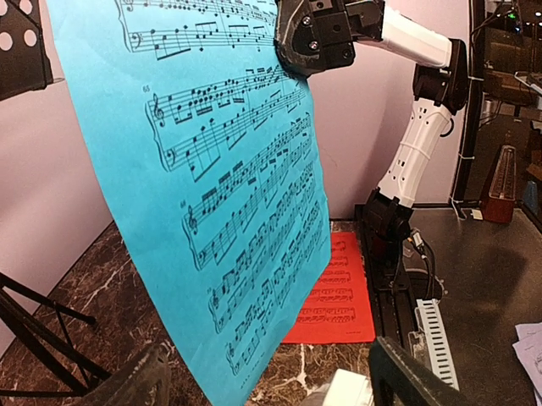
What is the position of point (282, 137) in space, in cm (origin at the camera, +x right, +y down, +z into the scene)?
(1.1, -4.1, 17.4)

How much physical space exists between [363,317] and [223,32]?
47.3 centimetres

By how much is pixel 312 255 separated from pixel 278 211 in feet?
0.274

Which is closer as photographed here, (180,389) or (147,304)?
(180,389)

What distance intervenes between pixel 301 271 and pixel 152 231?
154 millimetres

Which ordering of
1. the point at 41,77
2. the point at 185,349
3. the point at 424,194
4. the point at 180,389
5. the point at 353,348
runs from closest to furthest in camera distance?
the point at 185,349, the point at 41,77, the point at 180,389, the point at 353,348, the point at 424,194

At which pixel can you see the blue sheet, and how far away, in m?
[212, 187], 0.113 m

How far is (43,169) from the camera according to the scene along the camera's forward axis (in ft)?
1.866

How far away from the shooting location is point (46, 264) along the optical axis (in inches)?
22.30

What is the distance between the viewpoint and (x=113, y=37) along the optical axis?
2.72 inches

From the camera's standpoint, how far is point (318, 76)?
61.7cm

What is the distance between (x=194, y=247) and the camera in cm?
10.5

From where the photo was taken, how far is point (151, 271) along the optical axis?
0.285ft

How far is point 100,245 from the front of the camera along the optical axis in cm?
70.9

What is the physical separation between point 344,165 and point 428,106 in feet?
1.009

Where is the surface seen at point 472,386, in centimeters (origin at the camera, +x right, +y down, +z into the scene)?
(30.8, 26.9, 29.3)

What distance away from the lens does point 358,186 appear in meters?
0.741

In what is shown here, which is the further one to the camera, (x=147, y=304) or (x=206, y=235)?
(x=147, y=304)
